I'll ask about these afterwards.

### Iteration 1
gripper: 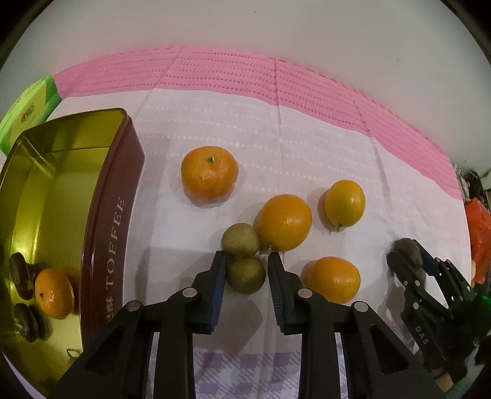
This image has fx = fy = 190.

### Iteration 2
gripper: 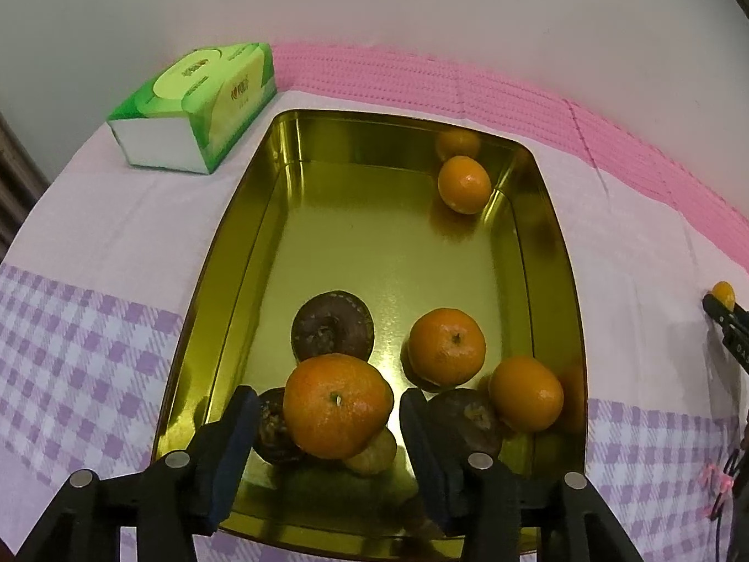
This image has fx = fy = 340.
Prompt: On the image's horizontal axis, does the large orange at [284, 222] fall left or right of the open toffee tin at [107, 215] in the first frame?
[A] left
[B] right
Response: B

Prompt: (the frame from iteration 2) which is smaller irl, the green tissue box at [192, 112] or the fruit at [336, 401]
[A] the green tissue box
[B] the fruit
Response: B

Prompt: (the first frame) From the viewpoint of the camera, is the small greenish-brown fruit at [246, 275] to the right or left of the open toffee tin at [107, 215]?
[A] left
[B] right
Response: B

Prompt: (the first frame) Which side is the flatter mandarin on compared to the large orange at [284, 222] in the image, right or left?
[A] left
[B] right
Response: A

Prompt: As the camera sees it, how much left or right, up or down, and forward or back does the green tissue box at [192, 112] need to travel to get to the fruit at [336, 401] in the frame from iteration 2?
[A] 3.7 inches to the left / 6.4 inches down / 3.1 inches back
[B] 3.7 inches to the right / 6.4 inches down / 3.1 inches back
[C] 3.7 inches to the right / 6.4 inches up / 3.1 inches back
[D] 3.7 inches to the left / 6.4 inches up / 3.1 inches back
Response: B

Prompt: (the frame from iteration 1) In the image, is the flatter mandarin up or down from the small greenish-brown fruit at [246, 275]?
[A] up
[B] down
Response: A

